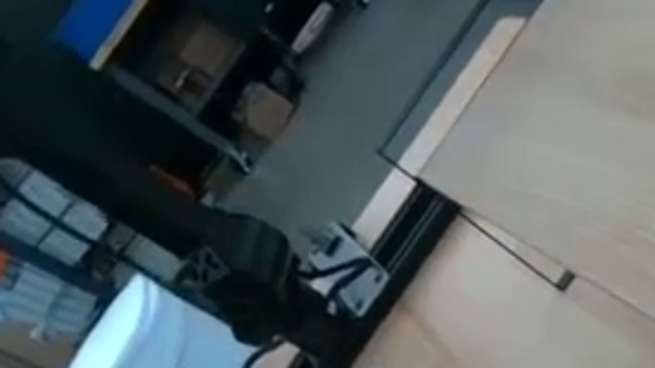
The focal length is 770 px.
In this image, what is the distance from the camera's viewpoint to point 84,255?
269.6cm

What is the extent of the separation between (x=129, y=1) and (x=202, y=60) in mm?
447

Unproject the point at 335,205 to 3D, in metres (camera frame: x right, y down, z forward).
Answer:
(0.044, 0.090, 3.130)

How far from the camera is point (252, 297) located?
2.245 feet

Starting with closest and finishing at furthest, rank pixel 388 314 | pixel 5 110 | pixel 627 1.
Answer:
1. pixel 627 1
2. pixel 5 110
3. pixel 388 314

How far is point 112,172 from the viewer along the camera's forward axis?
2.090 feet

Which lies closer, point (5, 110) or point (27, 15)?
point (5, 110)

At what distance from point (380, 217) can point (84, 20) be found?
3.667 metres

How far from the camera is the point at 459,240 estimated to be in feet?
2.284

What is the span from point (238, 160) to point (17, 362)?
1.485 metres

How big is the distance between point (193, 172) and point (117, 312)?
6.535 ft

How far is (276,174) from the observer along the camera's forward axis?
393.5cm

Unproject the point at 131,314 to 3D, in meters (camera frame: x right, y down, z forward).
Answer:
(-0.573, 0.396, 2.401)

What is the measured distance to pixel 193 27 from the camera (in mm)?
4317

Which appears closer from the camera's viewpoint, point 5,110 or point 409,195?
point 5,110

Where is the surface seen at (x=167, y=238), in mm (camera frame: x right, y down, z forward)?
(-128, 47, 663)

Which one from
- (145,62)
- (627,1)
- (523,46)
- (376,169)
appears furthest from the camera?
(145,62)

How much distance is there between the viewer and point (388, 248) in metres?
0.757

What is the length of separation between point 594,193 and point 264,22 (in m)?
4.159

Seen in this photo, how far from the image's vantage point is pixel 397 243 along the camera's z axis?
0.752 metres

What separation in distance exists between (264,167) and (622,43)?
382.9cm

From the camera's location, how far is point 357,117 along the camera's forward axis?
3491mm

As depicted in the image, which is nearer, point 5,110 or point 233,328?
point 5,110
